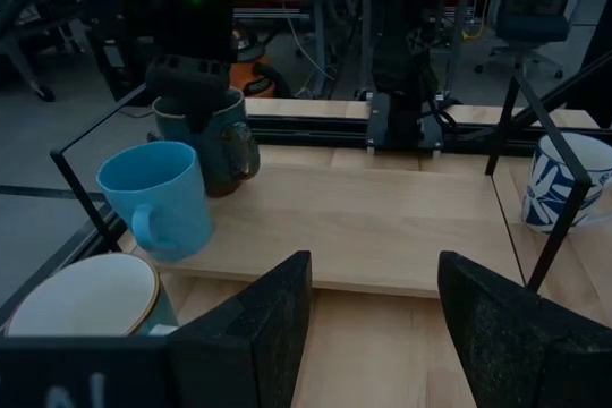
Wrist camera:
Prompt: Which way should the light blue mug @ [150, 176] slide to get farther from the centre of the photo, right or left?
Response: Left

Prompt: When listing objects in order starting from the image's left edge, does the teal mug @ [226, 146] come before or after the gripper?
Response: Before

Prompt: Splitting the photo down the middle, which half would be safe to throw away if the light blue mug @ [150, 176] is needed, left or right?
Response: Right

